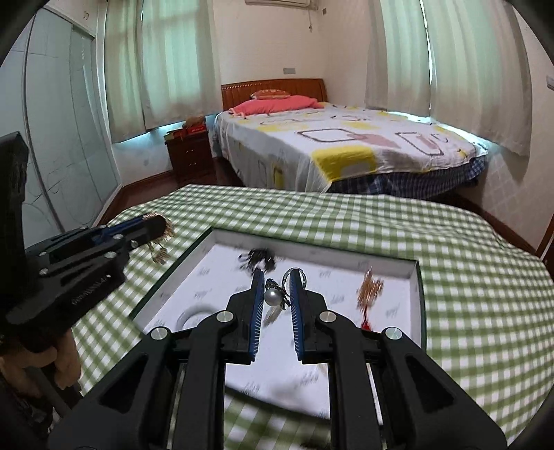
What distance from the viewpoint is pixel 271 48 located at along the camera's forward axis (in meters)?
2.005

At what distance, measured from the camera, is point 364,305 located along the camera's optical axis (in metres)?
0.238

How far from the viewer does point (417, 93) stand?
47.53 inches

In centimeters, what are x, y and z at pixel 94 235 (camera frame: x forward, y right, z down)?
(12.3, -14.6, 1.0)

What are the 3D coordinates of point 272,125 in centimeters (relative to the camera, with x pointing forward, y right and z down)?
(105.7, -2.6, -52.3)

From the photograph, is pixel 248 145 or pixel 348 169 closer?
pixel 348 169

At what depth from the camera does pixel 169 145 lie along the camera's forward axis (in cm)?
184.9

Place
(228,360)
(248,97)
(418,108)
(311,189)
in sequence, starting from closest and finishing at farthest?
(228,360) → (311,189) → (418,108) → (248,97)

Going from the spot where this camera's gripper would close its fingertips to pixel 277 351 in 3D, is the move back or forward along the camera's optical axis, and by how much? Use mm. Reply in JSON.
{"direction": "forward", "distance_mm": 74}

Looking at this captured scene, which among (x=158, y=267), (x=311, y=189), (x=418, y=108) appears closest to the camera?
(x=158, y=267)

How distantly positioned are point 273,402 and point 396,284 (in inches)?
8.57

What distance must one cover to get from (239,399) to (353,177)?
59.7 cm

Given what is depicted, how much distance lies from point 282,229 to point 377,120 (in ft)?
4.049

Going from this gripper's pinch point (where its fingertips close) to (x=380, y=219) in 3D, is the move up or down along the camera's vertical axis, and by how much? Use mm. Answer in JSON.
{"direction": "up", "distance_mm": 45}

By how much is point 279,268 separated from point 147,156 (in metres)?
2.512

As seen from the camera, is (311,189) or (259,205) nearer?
(259,205)

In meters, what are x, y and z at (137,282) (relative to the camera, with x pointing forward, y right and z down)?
(0.300, -0.240, 0.102)

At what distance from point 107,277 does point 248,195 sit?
0.497 meters

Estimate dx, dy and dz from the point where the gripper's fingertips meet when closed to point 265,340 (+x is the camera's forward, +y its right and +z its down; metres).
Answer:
(0.086, -0.015, 0.096)

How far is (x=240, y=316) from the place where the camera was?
0.269 ft

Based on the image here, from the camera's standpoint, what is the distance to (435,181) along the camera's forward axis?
0.769m

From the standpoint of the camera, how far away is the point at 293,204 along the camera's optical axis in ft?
1.572

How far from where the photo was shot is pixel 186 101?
6.347ft

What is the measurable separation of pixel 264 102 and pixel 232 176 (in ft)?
2.736

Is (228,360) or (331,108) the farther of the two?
(331,108)

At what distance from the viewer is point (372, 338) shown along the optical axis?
0.224 ft

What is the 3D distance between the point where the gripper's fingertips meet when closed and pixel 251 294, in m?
0.035
